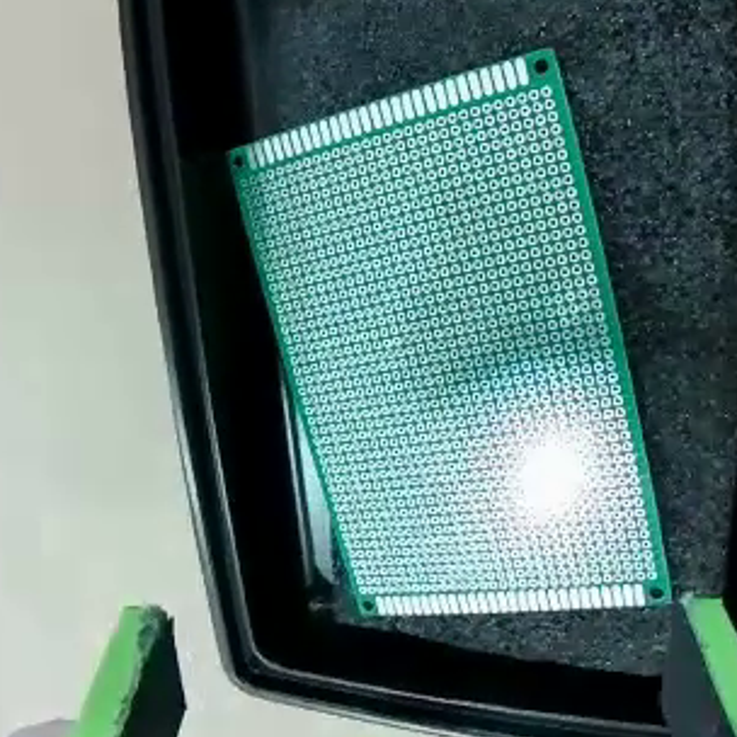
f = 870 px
How much is the distance from the PCB at column 452, row 345 to the black tray at column 168, row 265 (centimeters)? -> 6.5
Estimate the distance from the camera to the PCB at column 452, row 345. (in centimeters) -> 18.9
What's the biggest dimension of the PCB at column 452, row 345 (centimeters)? -> 12.1
